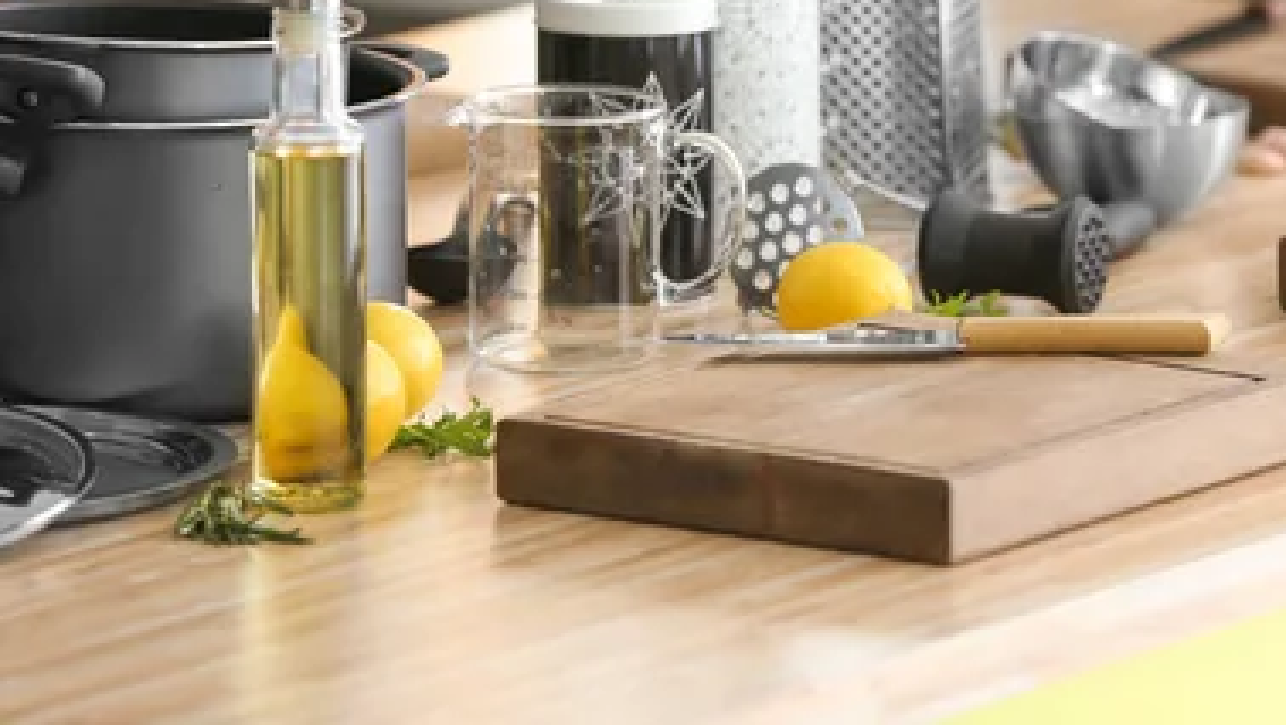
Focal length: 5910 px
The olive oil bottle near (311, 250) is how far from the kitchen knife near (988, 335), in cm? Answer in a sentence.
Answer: The real-world distance between the kitchen knife near (988, 335) and the olive oil bottle near (311, 250) is approximately 32.2 centimetres.
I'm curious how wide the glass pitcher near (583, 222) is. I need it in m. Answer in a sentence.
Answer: The real-world width of the glass pitcher near (583, 222) is close to 0.130 metres.
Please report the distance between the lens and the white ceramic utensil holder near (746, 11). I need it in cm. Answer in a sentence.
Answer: In this image, the depth of the white ceramic utensil holder near (746, 11) is roughly 301.7 centimetres.
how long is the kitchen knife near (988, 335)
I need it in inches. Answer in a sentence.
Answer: The longest measurement of the kitchen knife near (988, 335) is around 10.2 inches.
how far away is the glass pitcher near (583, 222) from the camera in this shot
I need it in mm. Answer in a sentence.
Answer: The depth of the glass pitcher near (583, 222) is 2839 millimetres.
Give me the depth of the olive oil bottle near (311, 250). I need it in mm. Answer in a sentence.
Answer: Seen from the camera, the olive oil bottle near (311, 250) lies at a depth of 2595 millimetres.
